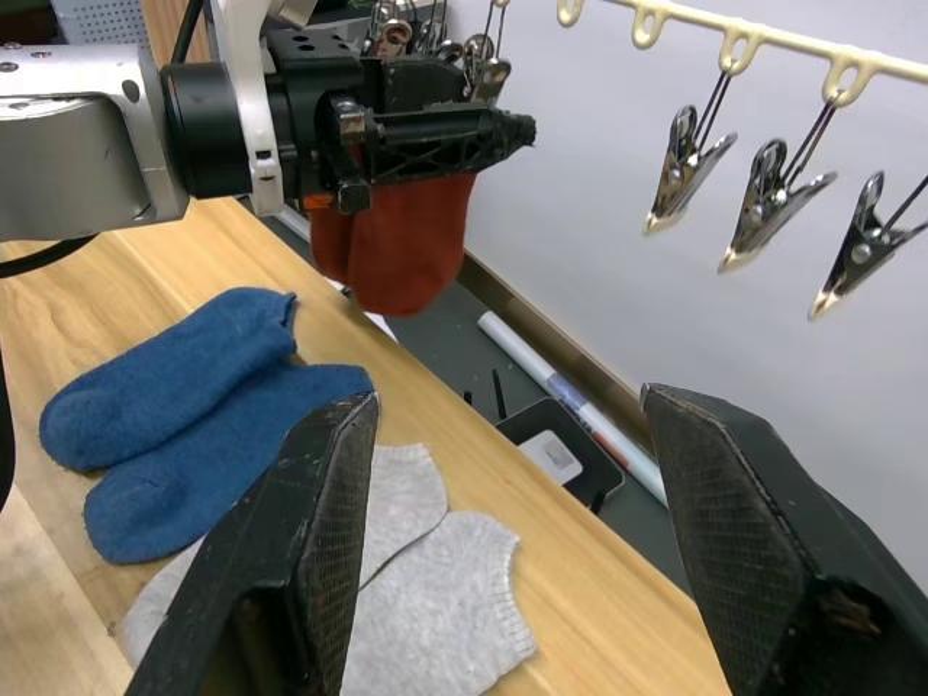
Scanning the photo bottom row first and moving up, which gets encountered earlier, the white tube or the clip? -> The white tube.
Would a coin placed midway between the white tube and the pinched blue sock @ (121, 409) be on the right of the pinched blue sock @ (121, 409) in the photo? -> Yes.
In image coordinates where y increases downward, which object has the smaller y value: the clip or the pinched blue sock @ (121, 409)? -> The clip.
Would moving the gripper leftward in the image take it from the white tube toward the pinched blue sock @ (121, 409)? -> Yes.
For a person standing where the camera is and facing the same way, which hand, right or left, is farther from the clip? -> Left.
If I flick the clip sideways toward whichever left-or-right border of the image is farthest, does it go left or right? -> Left.
